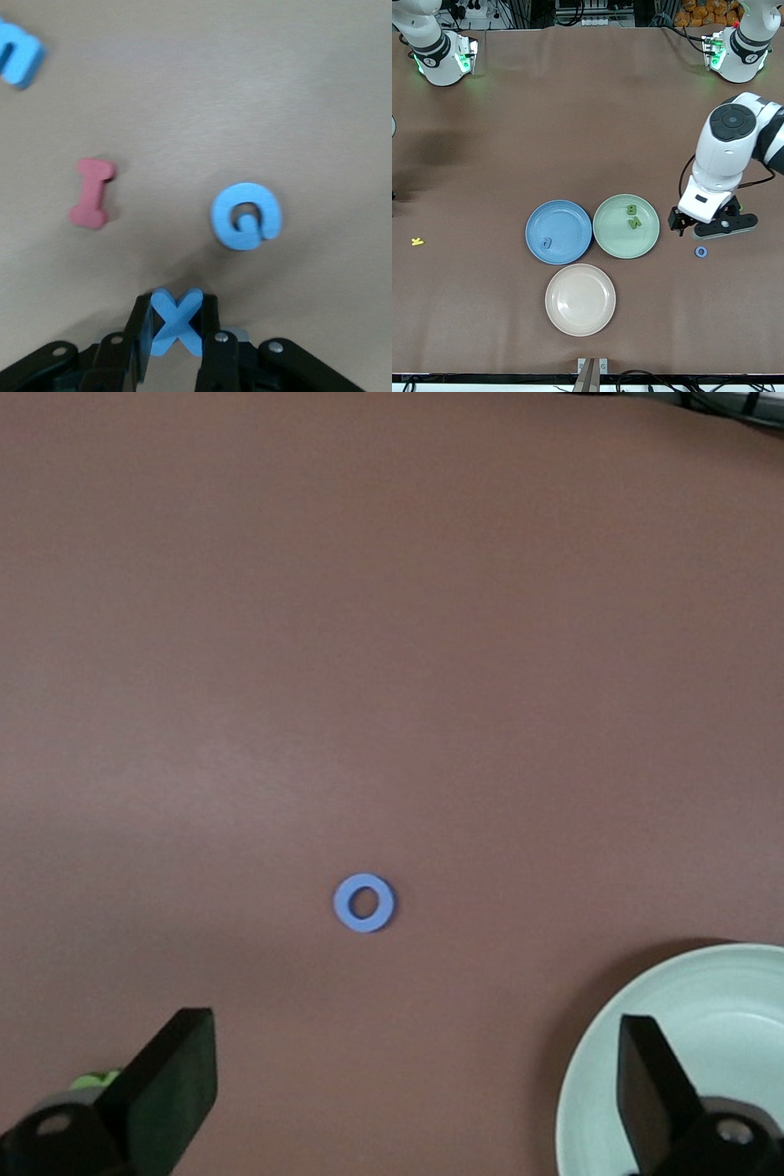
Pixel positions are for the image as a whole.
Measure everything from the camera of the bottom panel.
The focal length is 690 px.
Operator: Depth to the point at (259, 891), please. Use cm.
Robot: Approximately 40.4 cm.
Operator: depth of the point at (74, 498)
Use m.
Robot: Approximately 0.455 m.
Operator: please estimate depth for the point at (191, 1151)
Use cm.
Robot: Approximately 39.1 cm.
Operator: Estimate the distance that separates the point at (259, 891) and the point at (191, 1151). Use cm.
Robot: Approximately 14.9 cm.
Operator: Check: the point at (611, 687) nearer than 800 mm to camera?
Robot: Yes.
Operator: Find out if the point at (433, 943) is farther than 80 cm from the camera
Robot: No.
